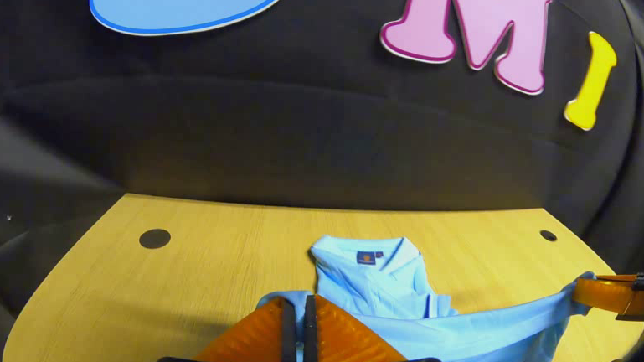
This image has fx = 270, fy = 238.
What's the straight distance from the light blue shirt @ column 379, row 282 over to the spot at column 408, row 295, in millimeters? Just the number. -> 43
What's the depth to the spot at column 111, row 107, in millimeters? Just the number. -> 274
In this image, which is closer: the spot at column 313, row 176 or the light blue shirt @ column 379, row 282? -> light blue shirt @ column 379, row 282
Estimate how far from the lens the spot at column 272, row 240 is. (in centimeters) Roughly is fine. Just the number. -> 39
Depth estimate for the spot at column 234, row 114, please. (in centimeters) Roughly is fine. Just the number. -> 33
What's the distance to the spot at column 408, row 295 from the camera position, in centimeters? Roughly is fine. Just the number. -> 31
